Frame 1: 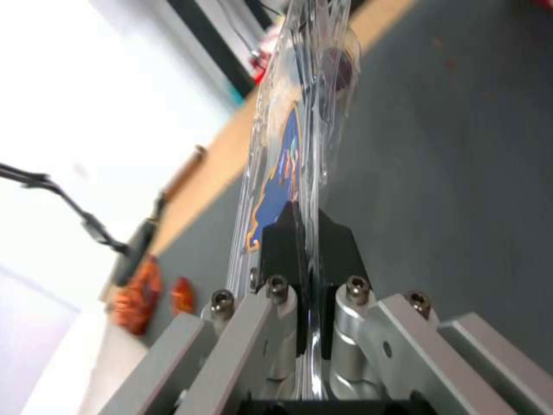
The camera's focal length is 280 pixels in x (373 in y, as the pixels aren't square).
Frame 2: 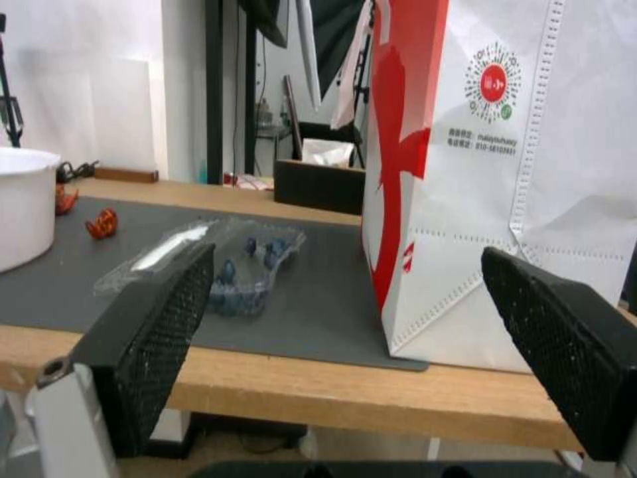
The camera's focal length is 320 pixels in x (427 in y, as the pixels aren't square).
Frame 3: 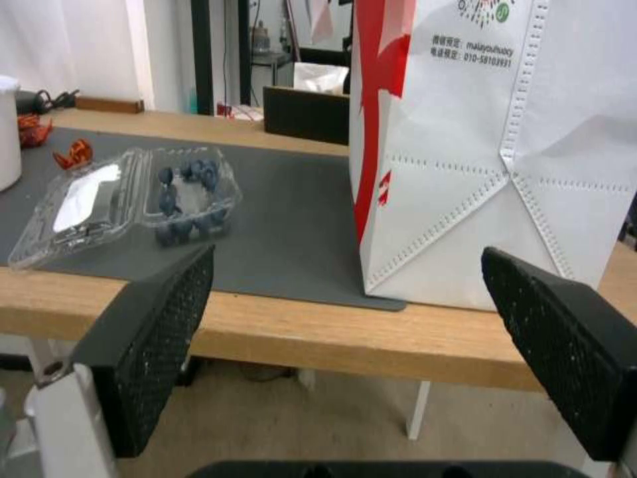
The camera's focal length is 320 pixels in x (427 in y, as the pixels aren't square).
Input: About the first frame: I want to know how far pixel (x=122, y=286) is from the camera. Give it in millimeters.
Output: 666 millimeters
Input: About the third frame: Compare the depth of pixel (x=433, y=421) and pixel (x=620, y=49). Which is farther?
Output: pixel (x=433, y=421)
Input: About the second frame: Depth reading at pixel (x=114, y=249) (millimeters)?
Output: 458 millimeters
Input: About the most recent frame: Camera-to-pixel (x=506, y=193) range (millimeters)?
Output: 246 millimeters
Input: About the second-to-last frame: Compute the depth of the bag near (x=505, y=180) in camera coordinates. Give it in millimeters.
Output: 263 millimeters
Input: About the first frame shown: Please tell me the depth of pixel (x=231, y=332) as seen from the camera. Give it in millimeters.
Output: 71 millimeters
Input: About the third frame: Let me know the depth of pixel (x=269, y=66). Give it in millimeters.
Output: 1792 millimeters
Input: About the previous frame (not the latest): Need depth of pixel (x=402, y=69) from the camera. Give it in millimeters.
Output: 296 millimeters
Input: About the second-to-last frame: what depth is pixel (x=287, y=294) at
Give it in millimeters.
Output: 394 millimeters
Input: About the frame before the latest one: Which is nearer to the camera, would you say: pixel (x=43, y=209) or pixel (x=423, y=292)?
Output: pixel (x=423, y=292)
